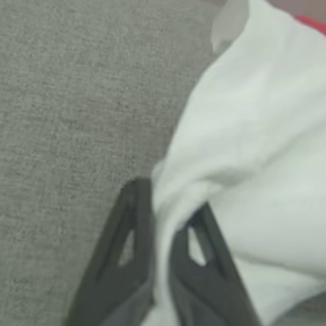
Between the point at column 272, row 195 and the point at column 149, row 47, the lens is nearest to the point at column 272, row 195.
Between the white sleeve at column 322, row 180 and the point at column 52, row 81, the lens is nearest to the white sleeve at column 322, row 180.
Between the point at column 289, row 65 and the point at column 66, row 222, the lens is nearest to the point at column 289, row 65.
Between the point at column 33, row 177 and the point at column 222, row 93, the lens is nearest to the point at column 222, row 93.
